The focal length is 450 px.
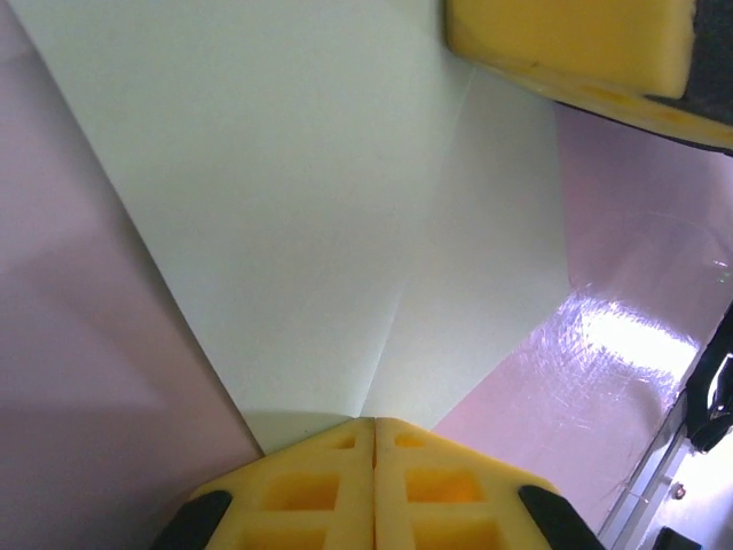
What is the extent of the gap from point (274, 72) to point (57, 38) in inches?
1.04

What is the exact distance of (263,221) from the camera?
0.229 feet

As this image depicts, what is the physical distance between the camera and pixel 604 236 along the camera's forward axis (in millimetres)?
145

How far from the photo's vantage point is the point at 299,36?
67 mm

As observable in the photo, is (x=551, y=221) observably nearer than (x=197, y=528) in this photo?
No

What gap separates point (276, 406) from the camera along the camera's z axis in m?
0.078

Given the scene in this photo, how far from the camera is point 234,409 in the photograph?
0.073 m

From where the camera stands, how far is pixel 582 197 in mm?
131

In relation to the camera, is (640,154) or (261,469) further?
(640,154)

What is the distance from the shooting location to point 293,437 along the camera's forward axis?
0.082 meters

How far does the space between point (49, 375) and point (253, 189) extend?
0.118 feet

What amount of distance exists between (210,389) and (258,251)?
0.023m

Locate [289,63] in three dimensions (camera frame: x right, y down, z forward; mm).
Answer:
(-12, -31, 66)

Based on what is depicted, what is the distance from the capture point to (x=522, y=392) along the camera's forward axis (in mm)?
133

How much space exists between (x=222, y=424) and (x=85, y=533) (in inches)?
0.88

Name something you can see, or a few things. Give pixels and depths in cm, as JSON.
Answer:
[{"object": "paper", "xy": [321, 206], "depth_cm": 7.6}]

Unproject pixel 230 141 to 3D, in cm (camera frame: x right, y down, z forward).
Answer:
(-1.9, -1.9, 6.4)

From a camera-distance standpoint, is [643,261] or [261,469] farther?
[643,261]
